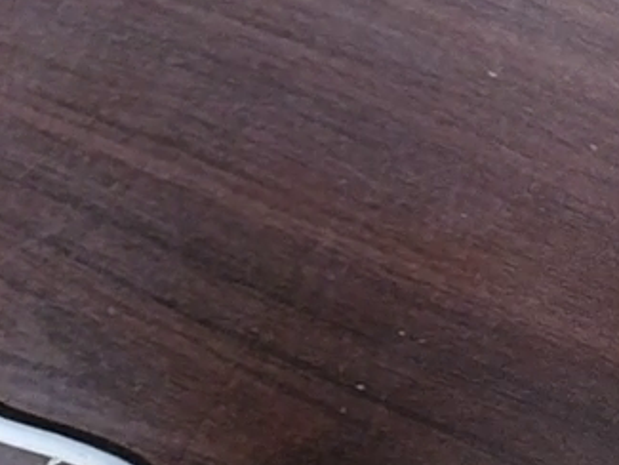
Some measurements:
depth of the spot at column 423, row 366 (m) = 0.16
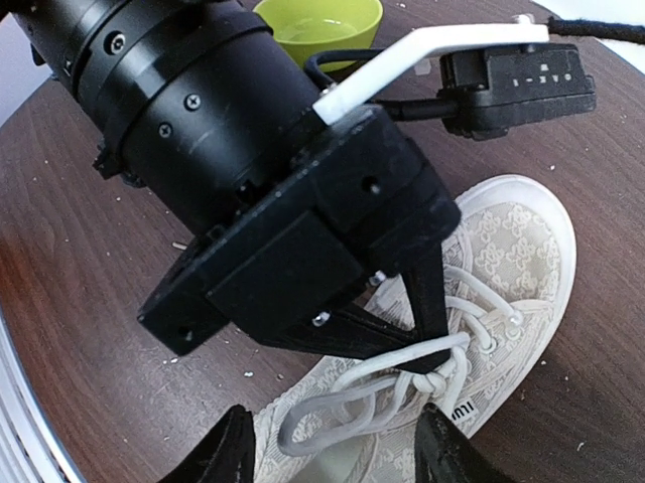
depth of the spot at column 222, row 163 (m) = 0.07
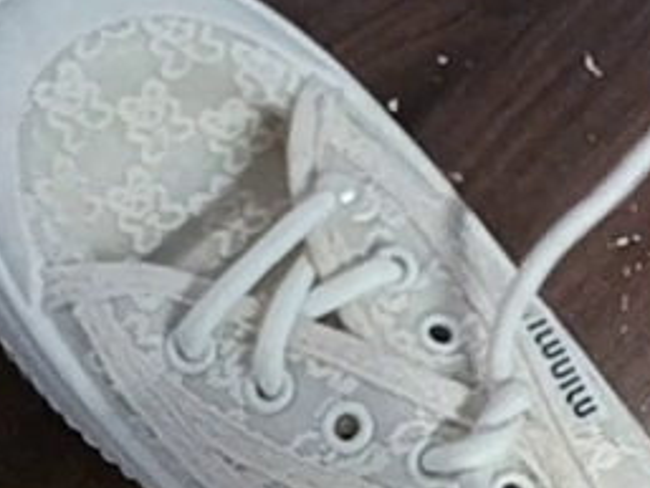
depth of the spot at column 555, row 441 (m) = 0.15
